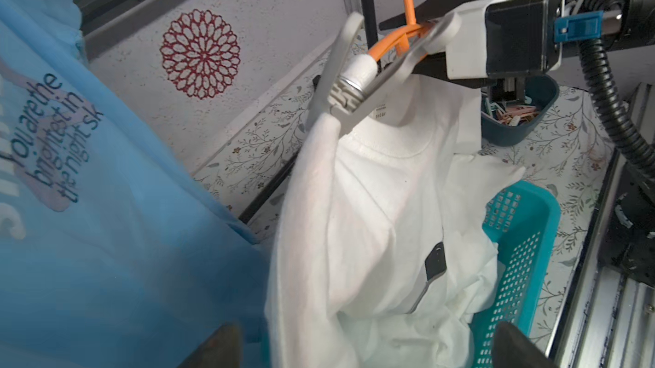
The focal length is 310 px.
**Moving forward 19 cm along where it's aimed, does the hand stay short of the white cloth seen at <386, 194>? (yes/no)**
No

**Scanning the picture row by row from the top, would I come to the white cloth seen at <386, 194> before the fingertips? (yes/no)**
Yes.

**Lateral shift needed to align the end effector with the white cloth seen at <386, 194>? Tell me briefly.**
Something like 0.8 cm to the right.

